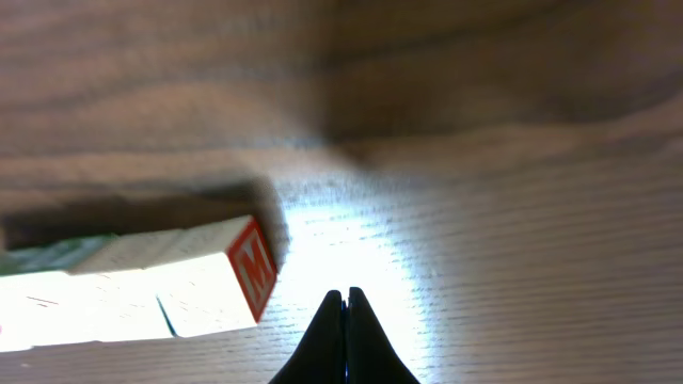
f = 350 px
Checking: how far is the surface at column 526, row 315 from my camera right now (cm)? approx. 14.1 centimeters
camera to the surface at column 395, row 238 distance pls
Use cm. approx. 13.5 centimeters
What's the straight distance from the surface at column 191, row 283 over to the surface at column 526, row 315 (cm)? approx. 13.0 centimeters
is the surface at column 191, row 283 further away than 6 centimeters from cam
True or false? true
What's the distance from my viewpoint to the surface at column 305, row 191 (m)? approx. 0.132 meters
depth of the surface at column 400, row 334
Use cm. approx. 15.0 centimeters
